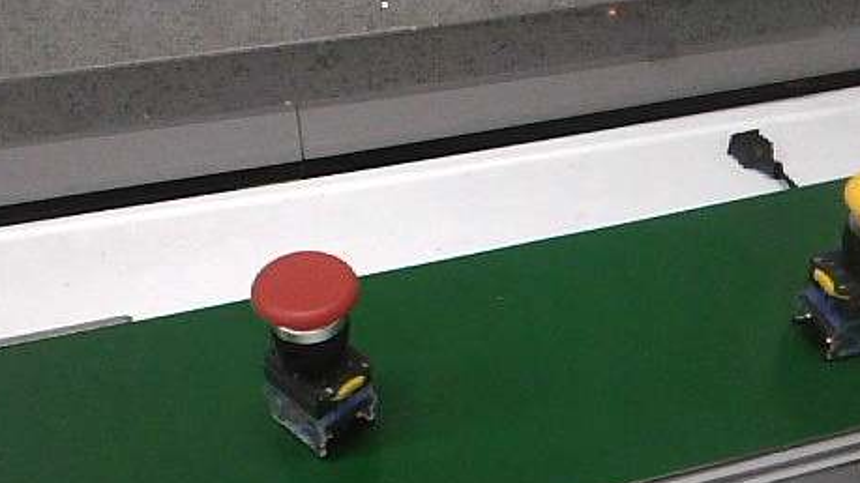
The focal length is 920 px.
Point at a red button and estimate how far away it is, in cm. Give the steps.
Location: (306, 289)
Endpoints: (252, 291), (356, 291)
Size in pixels = 356 - 252 = 104 px
Actual size: about 3.6 cm
Depth = focal length * actual size / size in pixels = 920 * 3.6 / 104 = 31.8 cm
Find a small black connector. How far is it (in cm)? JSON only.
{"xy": [752, 148], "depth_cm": 61.9}
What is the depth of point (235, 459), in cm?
37.0
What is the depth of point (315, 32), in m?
0.556
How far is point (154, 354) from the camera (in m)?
0.409
